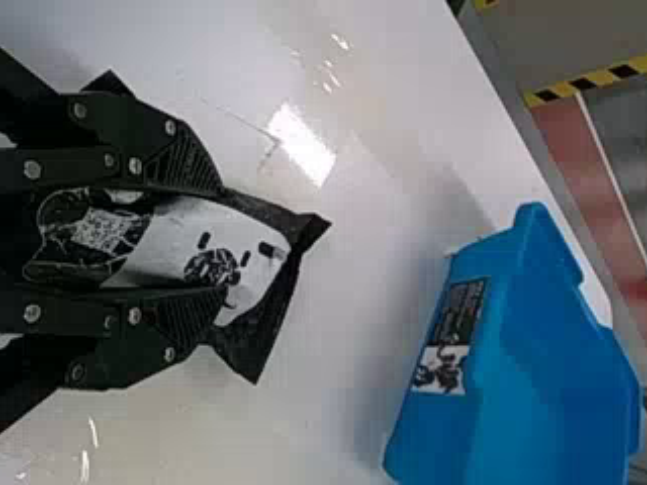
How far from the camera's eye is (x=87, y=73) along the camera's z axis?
0.642ft

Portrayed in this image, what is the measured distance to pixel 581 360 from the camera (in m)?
0.43

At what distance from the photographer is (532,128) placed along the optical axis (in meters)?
2.40

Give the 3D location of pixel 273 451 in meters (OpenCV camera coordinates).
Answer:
(-0.026, 0.112, 0.236)

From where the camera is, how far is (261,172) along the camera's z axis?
249mm

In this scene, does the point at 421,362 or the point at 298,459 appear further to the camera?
the point at 421,362

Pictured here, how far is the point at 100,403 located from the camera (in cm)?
18.5

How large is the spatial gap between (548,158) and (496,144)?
243.4cm

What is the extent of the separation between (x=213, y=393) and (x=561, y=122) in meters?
3.12

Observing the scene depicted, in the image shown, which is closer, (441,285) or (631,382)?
(441,285)

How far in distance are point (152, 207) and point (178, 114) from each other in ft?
0.20

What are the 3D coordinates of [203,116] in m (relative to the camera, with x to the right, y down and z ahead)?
(-0.061, -0.065, 0.229)

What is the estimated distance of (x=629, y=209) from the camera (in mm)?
3692

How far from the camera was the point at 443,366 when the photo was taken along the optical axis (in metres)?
0.29

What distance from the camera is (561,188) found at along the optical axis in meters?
2.62

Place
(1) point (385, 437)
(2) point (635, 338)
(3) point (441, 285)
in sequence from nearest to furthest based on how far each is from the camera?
1. (1) point (385, 437)
2. (3) point (441, 285)
3. (2) point (635, 338)

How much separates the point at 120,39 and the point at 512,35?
7.729 feet

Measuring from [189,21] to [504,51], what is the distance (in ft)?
7.77

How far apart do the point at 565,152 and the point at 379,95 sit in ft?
9.57

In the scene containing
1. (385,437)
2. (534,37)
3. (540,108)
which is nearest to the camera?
(385,437)

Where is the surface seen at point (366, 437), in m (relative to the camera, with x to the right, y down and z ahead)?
(0.029, 0.127, 0.282)

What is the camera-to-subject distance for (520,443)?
417 millimetres

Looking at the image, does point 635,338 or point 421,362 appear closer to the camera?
point 421,362
